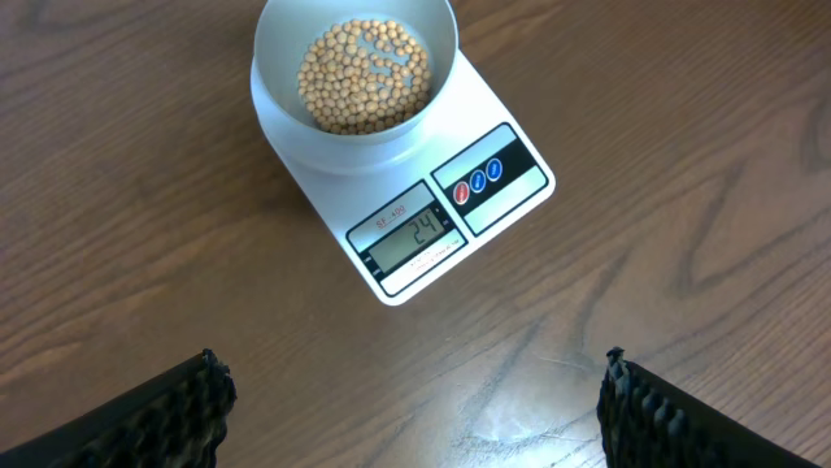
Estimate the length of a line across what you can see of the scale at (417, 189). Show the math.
True size ≈ 15.1 cm
Opposite edges: (304, 192), (476, 71)
Apparent size = √((476 − 304)² + (192 − 71)²) = 210 px
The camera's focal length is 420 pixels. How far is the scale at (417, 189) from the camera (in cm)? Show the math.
Distance = focal length × true size ÷ apparent size = 420 × 15.1 ÷ 210 = 30.2 cm
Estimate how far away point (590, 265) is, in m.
0.31
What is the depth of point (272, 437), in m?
0.29
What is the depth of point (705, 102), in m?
0.32
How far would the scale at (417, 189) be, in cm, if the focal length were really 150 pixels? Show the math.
Distance = focal length × true size ÷ apparent size = 150 × 15.1 ÷ 210 = 10.8 cm
